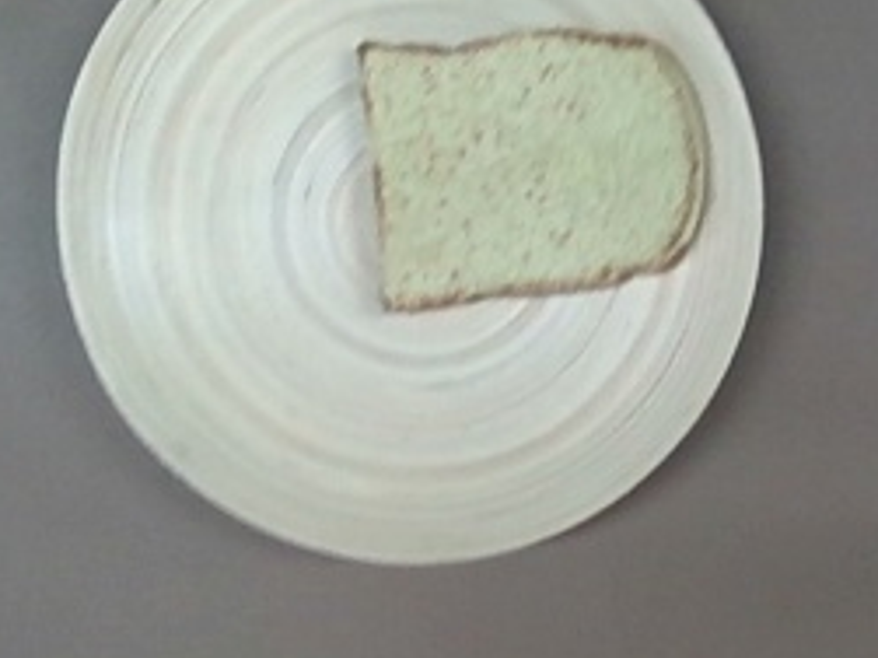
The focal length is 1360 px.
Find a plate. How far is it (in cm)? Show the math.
Location: (355, 428)
Opposite edges: (61, 208), (760, 208)
Size in pixels = 760 - 61 = 699 px
Real size ~ 30.1 cm
Distance = focal length * real size / size in pixels = 1360 * 30.1 / 699 = 58.6 cm
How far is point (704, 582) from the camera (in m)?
0.64
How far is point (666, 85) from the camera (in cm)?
56.7
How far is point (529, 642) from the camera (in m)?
0.64
